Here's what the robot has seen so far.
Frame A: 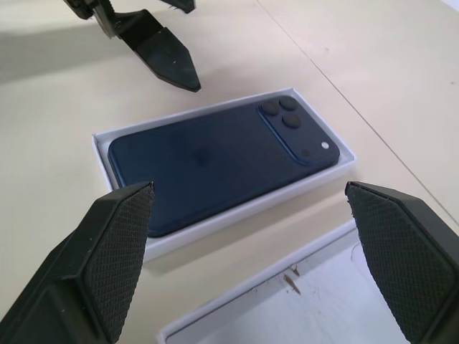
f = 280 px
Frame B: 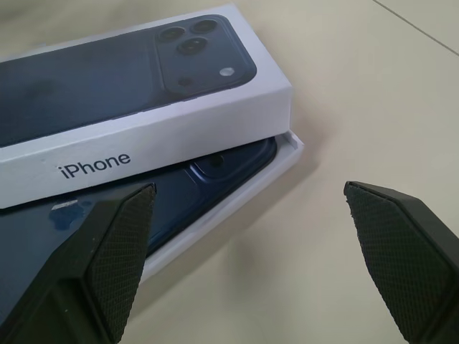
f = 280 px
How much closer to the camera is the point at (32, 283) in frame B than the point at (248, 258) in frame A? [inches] 4.7
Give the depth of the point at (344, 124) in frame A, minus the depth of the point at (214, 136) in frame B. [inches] 4.9
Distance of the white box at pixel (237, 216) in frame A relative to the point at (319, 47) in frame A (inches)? 10.2
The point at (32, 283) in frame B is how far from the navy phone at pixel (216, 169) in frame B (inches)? 3.8
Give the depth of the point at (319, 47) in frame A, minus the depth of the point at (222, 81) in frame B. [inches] 8.1
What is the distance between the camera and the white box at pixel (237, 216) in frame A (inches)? 7.3
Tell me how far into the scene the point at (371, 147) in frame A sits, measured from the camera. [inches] 9.7
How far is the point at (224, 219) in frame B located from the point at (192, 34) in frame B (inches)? 4.1
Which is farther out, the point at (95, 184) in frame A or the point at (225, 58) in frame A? point at (225, 58) in frame A
